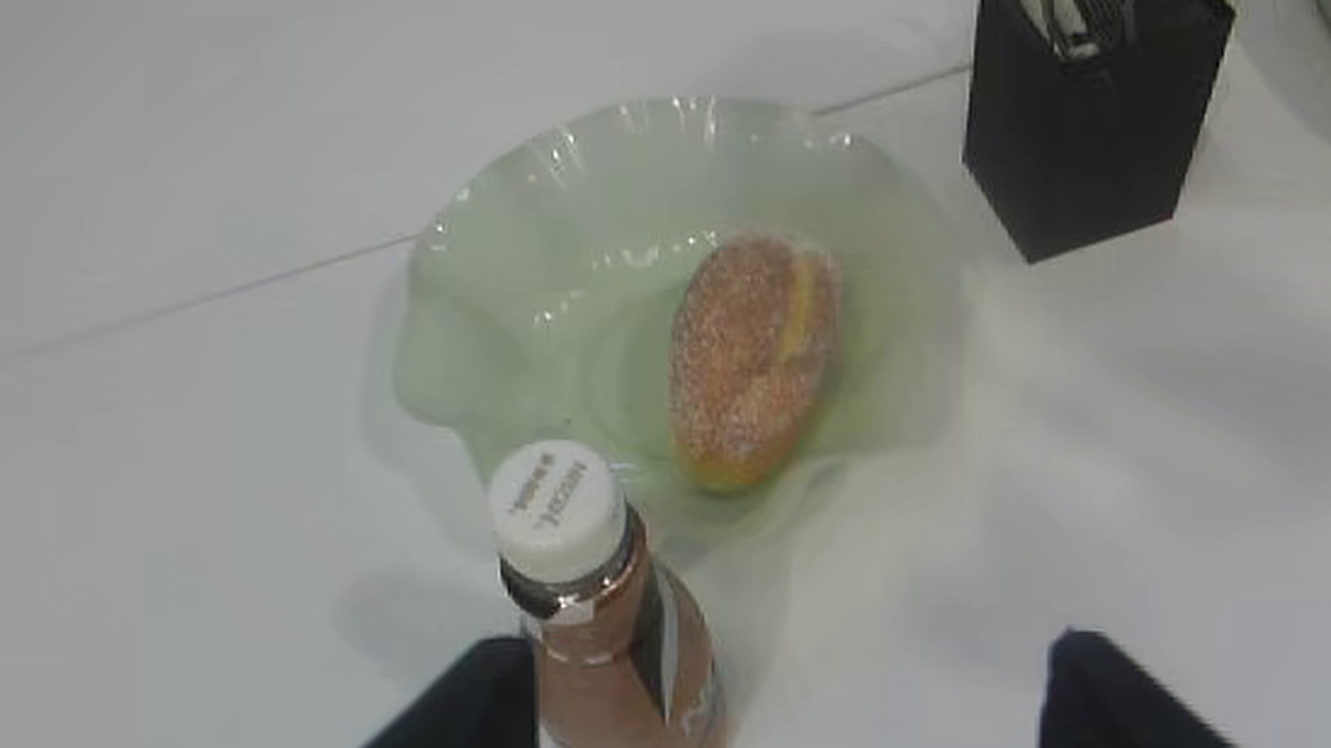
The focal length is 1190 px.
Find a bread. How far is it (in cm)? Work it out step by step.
Pixel: (751, 355)
Edge pixels: (754, 234), (754, 486)
Apparent span = 486 - 234 = 252 px
Real span ≈ 9.7 cm
Distance from the camera = focal length * real span / apparent span = 1190 * 9.7 / 252 = 45.8 cm
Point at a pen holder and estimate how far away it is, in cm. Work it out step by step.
Pixel: (1094, 95)
Edge pixels: (976, 74), (1208, 98)
Apparent span = sqrt((1208 - 976)^2 + (98 - 74)^2) = 233 px
Real span ≈ 9.3 cm
Distance from the camera = focal length * real span / apparent span = 1190 * 9.3 / 233 = 47.5 cm
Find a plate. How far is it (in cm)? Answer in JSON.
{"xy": [513, 275], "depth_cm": 49.9}
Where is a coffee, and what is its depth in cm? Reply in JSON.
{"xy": [601, 637], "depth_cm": 30.8}
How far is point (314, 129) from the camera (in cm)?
59.8
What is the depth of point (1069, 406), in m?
0.48
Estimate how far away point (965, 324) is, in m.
0.51
